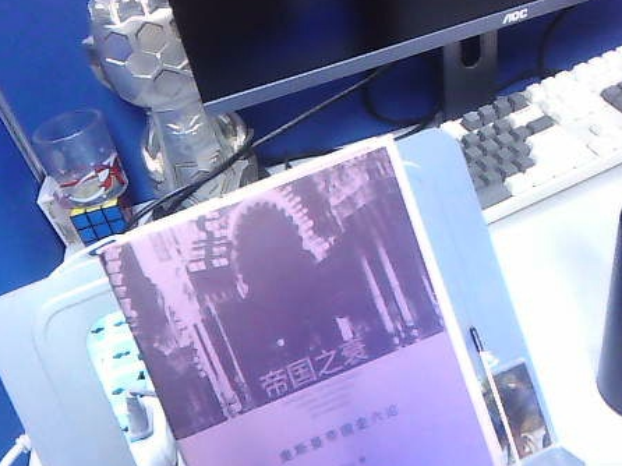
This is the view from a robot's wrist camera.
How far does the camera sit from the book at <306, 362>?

31.3 centimeters

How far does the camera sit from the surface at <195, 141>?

65.9 centimeters

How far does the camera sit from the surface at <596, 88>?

72.2 centimeters

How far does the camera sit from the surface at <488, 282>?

38.0 centimeters

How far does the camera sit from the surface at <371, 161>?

31.0 centimeters

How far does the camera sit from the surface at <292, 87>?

61.1 centimeters

